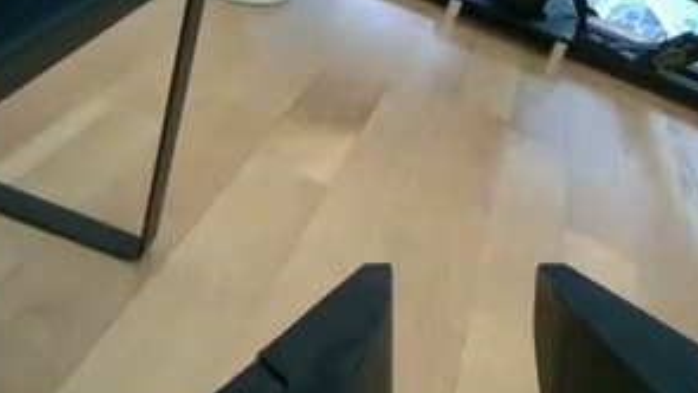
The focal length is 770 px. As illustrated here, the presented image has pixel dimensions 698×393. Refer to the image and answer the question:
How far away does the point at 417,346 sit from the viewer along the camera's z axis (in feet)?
1.152

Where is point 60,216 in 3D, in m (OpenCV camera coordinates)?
(-0.127, 0.009, 0.347)

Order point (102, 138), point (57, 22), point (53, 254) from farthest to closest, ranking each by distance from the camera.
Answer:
point (102, 138) → point (53, 254) → point (57, 22)

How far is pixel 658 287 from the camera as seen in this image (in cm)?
44.9

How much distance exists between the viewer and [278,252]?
14.75 inches

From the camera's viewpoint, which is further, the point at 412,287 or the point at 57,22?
the point at 412,287

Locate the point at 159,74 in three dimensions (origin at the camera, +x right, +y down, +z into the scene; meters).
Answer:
(-0.115, -0.075, 0.474)

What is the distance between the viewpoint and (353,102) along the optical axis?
20.41 inches

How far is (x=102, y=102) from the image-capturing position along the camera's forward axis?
1.416 ft

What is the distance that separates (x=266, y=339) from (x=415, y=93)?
0.931 feet

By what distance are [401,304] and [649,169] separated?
0.302m

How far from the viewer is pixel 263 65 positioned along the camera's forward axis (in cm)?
52.4

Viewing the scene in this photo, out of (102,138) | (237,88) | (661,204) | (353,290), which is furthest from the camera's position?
(661,204)

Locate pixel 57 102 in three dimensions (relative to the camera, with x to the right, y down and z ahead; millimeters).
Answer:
(-156, -51, 418)

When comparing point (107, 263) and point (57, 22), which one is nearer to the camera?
point (57, 22)

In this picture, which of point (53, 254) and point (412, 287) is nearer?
point (53, 254)

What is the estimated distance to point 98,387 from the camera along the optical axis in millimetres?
286

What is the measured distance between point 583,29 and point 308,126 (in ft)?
1.239

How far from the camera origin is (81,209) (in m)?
0.358

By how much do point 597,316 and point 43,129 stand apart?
0.363 metres

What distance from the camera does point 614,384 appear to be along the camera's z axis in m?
0.076

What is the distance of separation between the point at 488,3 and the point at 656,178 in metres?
0.248

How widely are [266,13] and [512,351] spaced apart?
0.344 meters
